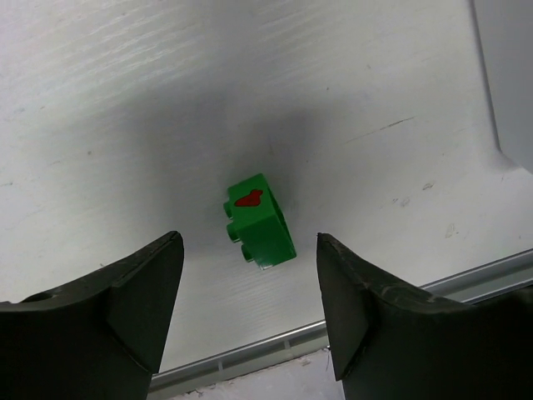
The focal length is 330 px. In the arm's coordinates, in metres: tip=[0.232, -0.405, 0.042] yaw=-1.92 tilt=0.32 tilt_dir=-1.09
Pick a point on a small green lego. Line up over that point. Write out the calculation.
Small green lego: at (260, 220)
Where the gripper would land: (248, 239)
Offset right in the image ≈ 0.005 m
Offset up in the image ≈ 0.013 m
Image right, in the arm's axes = (cos(yaw), sin(yaw)) = (cos(-1.92), sin(-1.92)) = (-0.342, -0.940)
Image up, in the arm's axes = (-sin(yaw), cos(yaw)) = (0.940, -0.342)
Move = offset right · image right + offset up · image up = 0.005 · (-0.342, -0.940) + 0.013 · (0.940, -0.342) = (0.011, -0.009) m
Target = tip + move = (0.232, -0.405) + (0.011, -0.009) = (0.243, -0.414) m
Length of the move = √(0.011² + (-0.009)²) = 0.014 m
Lined up already (within 0.02 m)? 0.014 < 0.02, so yes
